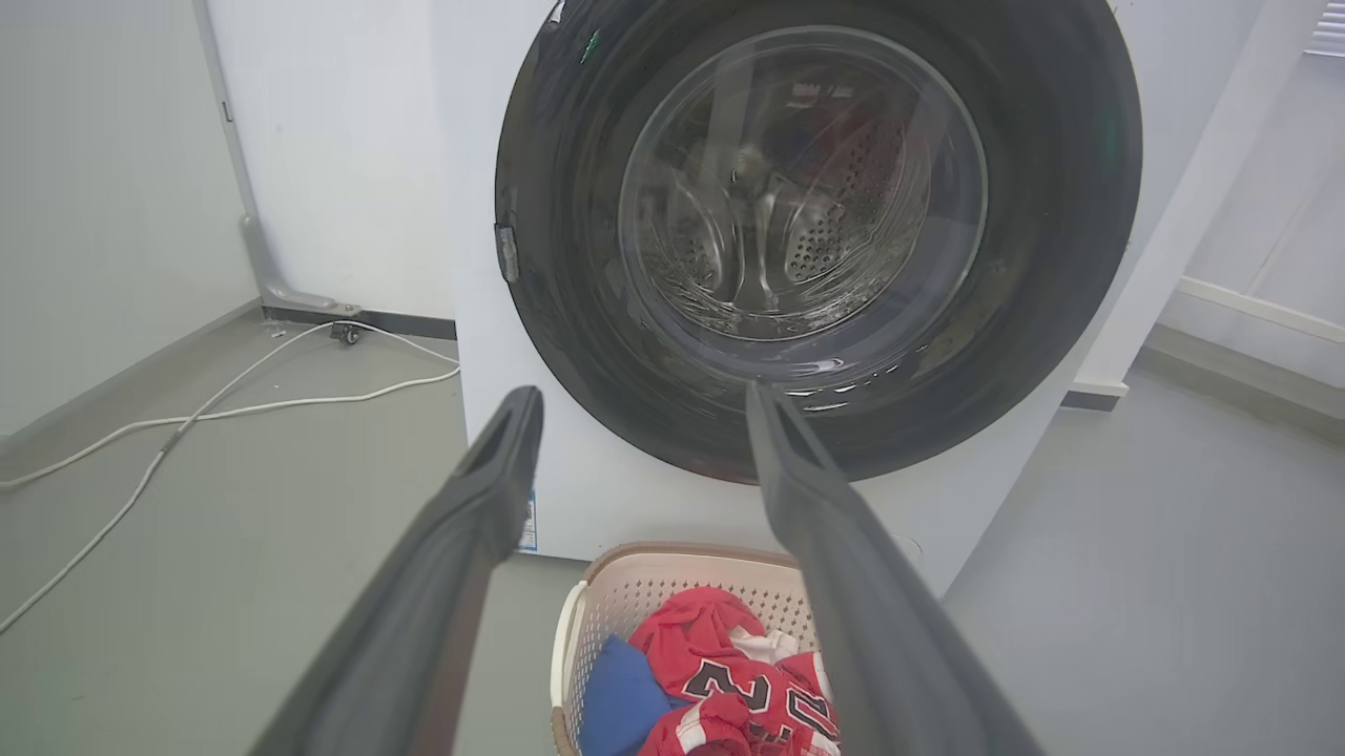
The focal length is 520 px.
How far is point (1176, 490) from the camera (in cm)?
96.1
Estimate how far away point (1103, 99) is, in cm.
33.8
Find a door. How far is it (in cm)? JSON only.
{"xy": [588, 347], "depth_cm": 47.8}
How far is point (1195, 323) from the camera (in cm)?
142.0
